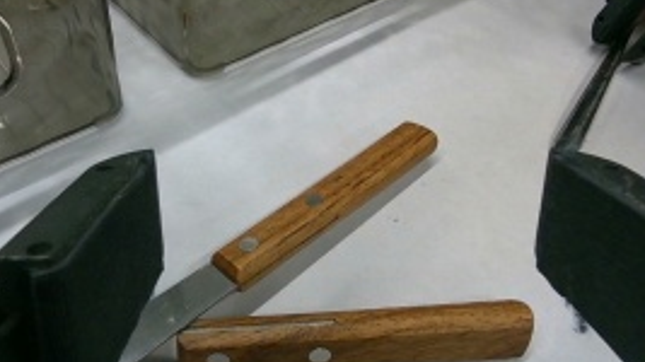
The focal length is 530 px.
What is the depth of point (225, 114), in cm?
21.1
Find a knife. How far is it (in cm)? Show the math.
Pixel: (324, 203)
Edges: (254, 227), (279, 262)
Span in pixels = √((279 − 254)² + (262 − 227)²) = 43 px
Physical span ≈ 1.3 cm
Depth = focal length × physical span / span in pixels = 530 × 1.3 / 43 = 16.0 cm
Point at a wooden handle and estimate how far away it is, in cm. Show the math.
Pixel: (467, 331)
Edges: (179, 350), (533, 328)
Span in pixels = √((533 − 179)² + (350 − 328)²) = 355 px
Physical span ≈ 9.6 cm
Depth = focal length × physical span / span in pixels = 530 × 9.6 / 355 = 14.3 cm
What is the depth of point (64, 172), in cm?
18.1
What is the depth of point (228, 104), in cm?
21.5
